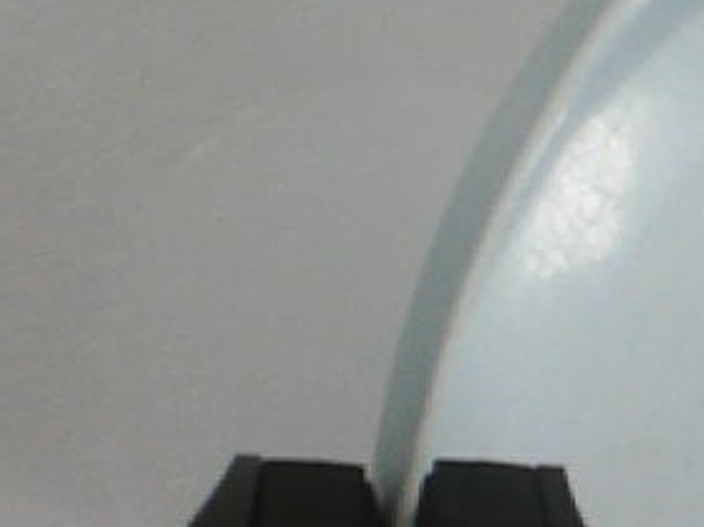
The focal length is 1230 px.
Say whether the point at (558,301) is located less than 6 cm from the camera that shot this. True or false? -> False.
Say whether the point at (248,61) is located less than 20 cm from the camera that shot this. True or false? -> False.
Say whether the point at (293,427) is located less than 10 cm from the camera that shot this. True or false? -> False.
Say whether the point at (574,208) is located less than 8 cm from the camera that shot this. True or false? -> False.
Say whether the point at (427,66) is located less than 12 cm from the camera that shot this. True or false? -> False.
Say whether the point at (614,76) is located less than 30 cm from the camera that shot this. True or false? -> True.
Find the depth of the point at (637,298). A rough figure will do. -> 14 cm.
Give me the direct distance from the point at (248,61) to the point at (427,66). A rough figure will do. -> 4 cm.
